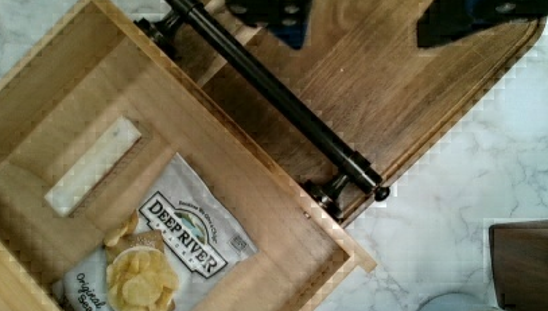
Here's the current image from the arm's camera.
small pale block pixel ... (92, 167)
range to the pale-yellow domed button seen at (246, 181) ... pale-yellow domed button not visible
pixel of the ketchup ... not in view
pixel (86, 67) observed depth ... 0.457m
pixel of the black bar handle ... (278, 93)
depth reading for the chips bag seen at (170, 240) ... 0.413m
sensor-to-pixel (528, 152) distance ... 0.447m
